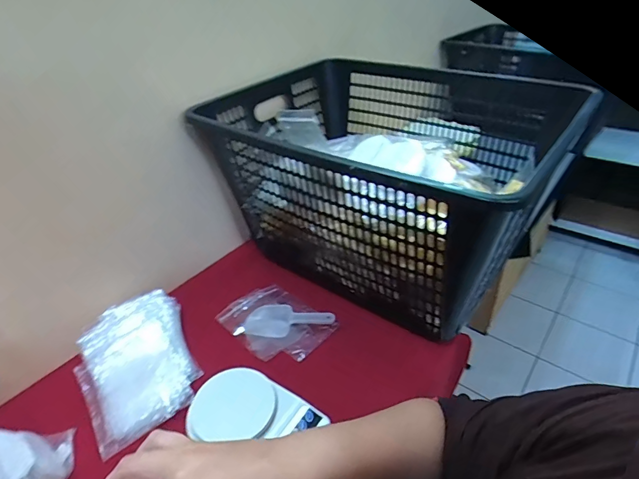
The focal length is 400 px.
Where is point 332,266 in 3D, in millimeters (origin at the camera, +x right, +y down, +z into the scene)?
(23, 47, 683)

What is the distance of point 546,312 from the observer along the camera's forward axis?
1.871 metres

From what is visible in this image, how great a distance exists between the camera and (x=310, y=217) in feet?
2.031

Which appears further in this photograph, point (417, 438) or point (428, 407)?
point (428, 407)

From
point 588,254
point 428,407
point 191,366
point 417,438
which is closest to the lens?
point 417,438

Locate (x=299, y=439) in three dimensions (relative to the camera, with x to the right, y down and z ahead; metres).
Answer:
(-0.015, 0.150, 0.300)

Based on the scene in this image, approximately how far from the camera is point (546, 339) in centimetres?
176.1

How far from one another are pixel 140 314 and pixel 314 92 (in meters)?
0.611

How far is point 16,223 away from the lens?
698 millimetres

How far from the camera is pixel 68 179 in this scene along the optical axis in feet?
2.408

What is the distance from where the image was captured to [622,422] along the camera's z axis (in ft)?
0.735

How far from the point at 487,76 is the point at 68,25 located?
801 millimetres

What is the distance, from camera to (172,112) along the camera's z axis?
83.3cm

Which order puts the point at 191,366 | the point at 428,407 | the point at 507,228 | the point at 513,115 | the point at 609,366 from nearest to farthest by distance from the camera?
the point at 428,407
the point at 507,228
the point at 191,366
the point at 513,115
the point at 609,366

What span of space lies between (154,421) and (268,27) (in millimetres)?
1194

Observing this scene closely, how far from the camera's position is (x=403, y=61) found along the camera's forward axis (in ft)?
2.899

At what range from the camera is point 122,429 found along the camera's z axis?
0.545 metres

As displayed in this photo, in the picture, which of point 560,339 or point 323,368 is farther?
point 560,339

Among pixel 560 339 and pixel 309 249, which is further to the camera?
pixel 560 339

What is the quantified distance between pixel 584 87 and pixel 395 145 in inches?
16.35

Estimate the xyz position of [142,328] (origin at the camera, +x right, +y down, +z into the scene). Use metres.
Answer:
(-0.281, 0.142, 0.636)

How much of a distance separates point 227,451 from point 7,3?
0.700 meters

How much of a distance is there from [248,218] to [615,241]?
2.267 m
